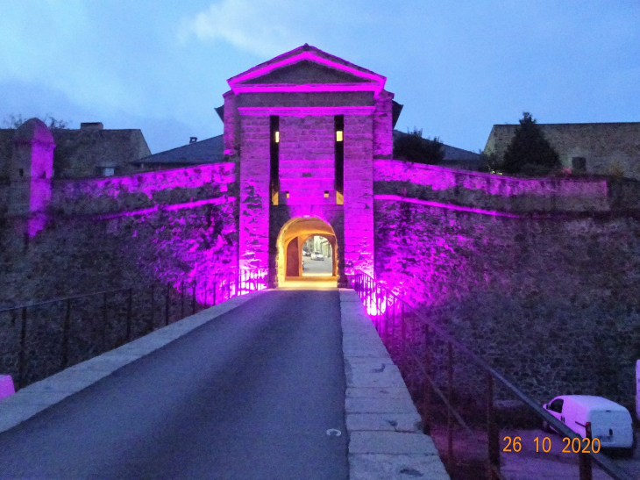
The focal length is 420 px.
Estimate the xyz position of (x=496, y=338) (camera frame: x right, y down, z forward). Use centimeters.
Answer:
(653, 363, 1562)

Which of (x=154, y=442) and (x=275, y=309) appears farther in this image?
(x=275, y=309)

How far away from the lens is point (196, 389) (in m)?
4.72

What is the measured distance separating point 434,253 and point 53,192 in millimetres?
15321

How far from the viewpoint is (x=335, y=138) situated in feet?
55.4

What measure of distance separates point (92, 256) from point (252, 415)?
15.1m

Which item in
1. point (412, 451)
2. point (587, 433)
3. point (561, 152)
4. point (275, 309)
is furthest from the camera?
point (561, 152)

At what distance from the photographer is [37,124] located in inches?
645

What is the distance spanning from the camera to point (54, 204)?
54.9 ft

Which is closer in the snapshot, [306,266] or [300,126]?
[300,126]

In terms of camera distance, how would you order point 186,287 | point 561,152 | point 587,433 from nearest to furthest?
point 587,433 < point 186,287 < point 561,152

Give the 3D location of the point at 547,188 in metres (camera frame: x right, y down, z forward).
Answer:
(9.12, -2.07, 16.94)

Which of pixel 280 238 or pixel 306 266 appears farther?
pixel 306 266

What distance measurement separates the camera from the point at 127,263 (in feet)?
53.9

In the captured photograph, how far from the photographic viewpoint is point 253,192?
16.8 meters

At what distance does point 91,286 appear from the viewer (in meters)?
16.1

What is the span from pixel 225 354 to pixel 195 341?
3.28 ft

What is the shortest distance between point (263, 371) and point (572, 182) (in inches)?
642

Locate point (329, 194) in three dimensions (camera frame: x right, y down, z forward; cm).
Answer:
(37, -181, 1681)

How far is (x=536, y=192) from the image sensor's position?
17.0 metres

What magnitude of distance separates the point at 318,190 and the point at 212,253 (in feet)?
15.9

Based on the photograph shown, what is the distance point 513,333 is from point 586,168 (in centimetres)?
1695

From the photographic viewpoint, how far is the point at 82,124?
104ft
